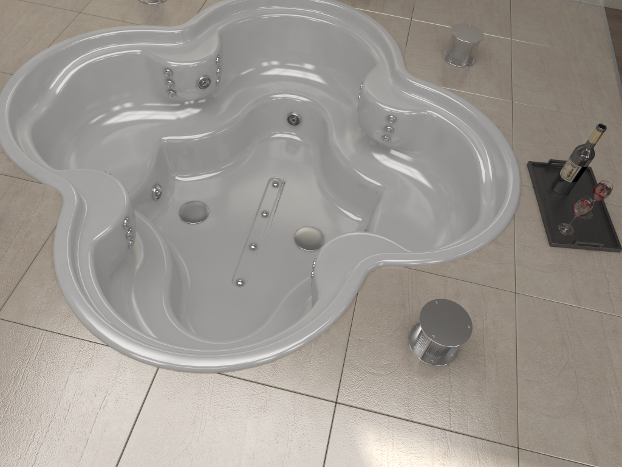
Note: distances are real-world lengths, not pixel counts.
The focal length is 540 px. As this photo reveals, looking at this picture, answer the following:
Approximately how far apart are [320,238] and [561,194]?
3.55ft

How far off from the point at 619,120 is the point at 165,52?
2027 mm

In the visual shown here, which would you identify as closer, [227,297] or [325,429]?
[325,429]

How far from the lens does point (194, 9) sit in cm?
258

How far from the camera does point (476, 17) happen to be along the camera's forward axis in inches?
108

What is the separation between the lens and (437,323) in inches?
59.1

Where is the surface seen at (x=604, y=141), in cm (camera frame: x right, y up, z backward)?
(122, 38, -224)

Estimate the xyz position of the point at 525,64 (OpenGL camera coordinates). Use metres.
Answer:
(1.01, 0.79, -2.53)

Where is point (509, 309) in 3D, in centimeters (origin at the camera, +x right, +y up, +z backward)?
(63, -24, -170)

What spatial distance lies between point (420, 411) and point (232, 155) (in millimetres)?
1771

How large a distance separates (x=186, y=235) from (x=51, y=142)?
2.31 feet

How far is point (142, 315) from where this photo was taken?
201 centimetres

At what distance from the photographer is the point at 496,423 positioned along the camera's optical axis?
148cm

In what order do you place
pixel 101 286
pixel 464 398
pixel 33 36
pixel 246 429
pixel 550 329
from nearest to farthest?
pixel 246 429 < pixel 464 398 < pixel 550 329 < pixel 101 286 < pixel 33 36

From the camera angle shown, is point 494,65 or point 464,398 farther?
point 494,65

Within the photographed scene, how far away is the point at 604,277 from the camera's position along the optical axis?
1811 mm

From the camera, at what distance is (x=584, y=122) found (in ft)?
7.57

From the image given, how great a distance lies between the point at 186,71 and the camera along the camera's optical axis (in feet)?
7.96

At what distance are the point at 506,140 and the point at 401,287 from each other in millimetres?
862

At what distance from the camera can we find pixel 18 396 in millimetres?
1414

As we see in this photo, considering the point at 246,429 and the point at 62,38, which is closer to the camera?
the point at 246,429

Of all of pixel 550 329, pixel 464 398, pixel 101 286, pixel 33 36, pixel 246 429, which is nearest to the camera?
pixel 246 429

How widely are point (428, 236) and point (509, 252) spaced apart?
548 mm
